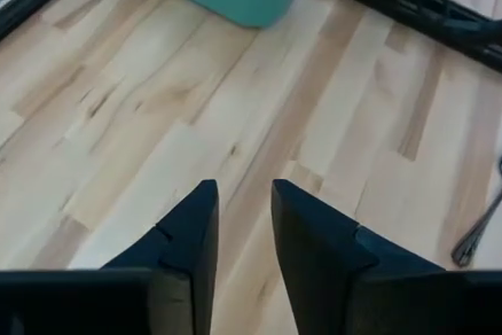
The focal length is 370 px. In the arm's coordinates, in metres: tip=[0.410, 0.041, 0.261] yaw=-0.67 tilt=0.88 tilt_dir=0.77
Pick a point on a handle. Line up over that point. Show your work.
Handle: pixel (463, 252)
Spot straight below the gripper: (177, 297)
Gap right in the image ≈ 0.302 m
Gap up in the image ≈ 0.047 m
Image right, in the arm's axes = (cos(yaw), sin(yaw)) = (cos(-0.67), sin(-0.67)) = (0.784, -0.621)
Image up, in the arm's axes = (-sin(yaw), cos(yaw)) = (0.621, 0.784)
Move = gap right * image right + gap up * image up = 0.302 * (0.784, -0.621) + 0.047 * (0.621, 0.784) = (0.266, -0.151) m
Target = tip + move = (0.410, 0.041) + (0.266, -0.151) = (0.676, -0.110) m
Length of the move = sqrt(0.266^2 + (-0.151)^2) = 0.306 m
Lined up before moving (within 0.02 m)? 0.306 >= 0.02, so no
